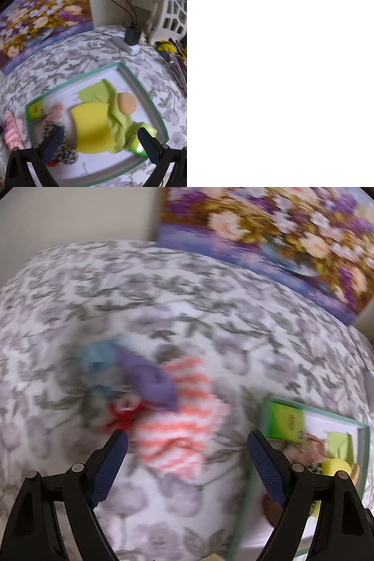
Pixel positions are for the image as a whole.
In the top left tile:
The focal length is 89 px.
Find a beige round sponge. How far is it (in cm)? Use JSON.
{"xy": [127, 103], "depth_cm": 17.8}
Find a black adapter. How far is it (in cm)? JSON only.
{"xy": [131, 39], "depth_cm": 22.3}
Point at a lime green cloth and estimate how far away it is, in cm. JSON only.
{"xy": [112, 115], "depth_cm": 17.9}
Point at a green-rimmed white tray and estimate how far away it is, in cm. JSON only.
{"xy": [134, 78], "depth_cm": 20.0}
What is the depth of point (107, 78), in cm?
22.9
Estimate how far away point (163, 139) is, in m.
0.15
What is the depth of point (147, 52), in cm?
28.1
